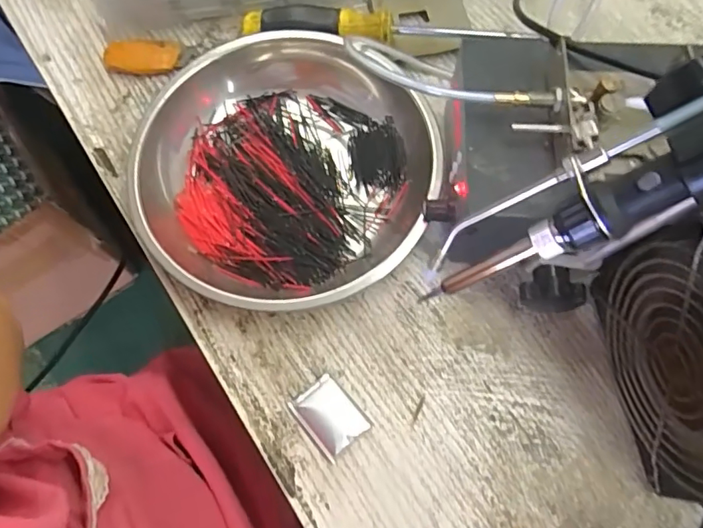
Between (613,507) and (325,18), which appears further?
(325,18)

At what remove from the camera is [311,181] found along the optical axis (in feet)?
1.109

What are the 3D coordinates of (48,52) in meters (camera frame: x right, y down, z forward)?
(-0.227, -0.158, 0.384)

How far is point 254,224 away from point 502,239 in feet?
0.499

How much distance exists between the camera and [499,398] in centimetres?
29.6

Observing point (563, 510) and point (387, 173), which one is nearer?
point (563, 510)

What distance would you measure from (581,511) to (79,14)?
0.481 meters

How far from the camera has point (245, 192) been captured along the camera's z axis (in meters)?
0.334

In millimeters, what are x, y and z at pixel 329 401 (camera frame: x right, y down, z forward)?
(-13, 79, 293)

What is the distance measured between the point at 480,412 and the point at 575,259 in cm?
10.1

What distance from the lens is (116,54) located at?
37.0 cm

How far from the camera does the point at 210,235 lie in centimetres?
32.4

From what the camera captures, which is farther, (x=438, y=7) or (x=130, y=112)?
(x=438, y=7)

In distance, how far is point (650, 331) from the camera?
0.254 m

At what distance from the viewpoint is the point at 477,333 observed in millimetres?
308

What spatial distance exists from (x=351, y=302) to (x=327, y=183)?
8.2 centimetres

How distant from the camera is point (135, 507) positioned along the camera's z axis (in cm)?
31.3

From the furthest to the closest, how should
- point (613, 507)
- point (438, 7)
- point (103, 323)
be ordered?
point (103, 323), point (438, 7), point (613, 507)

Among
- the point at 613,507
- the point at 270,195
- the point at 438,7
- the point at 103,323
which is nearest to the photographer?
the point at 613,507

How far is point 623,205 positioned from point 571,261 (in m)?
0.099

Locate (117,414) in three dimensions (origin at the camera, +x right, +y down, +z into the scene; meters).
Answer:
(-0.181, 0.117, 0.397)

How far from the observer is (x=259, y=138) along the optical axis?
0.349m

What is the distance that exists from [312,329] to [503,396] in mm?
119
